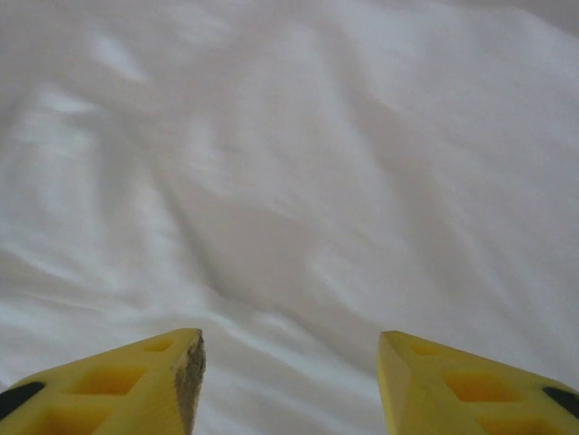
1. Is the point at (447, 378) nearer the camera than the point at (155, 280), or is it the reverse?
the point at (447, 378)
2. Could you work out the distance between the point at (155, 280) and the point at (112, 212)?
53 mm
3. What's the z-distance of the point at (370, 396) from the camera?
201 mm
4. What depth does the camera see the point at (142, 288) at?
218 mm
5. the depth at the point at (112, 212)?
228 mm
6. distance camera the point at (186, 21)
252 mm
